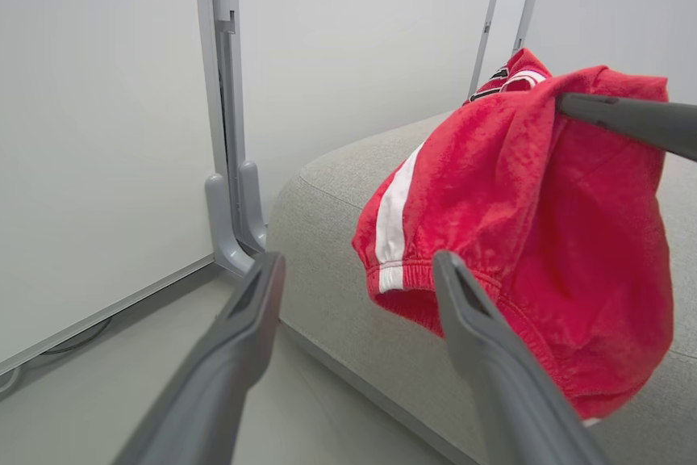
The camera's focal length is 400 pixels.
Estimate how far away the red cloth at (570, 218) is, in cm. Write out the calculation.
Actual size ≈ 14.5 cm
Edge pixels: (427, 139), (669, 273)
Size in the image = sqrt((669 - 427)^2 + (273 - 139)^2) = 277 px
Distance from the camera = focal length * actual size / size in the image = 400 * 14.5 / 277 = 20.9 cm
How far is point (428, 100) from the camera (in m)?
1.251
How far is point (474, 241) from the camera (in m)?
0.208
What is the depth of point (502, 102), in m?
0.224
